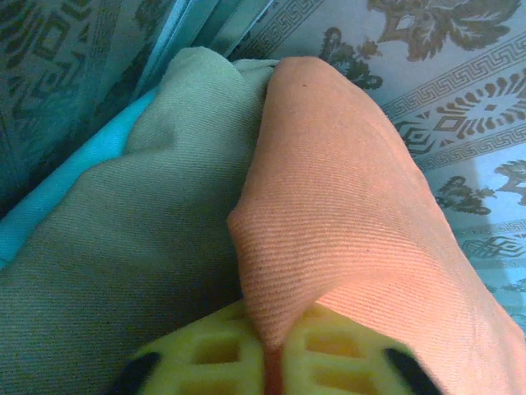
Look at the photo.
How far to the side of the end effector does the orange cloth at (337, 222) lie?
Right 1.7 centimeters
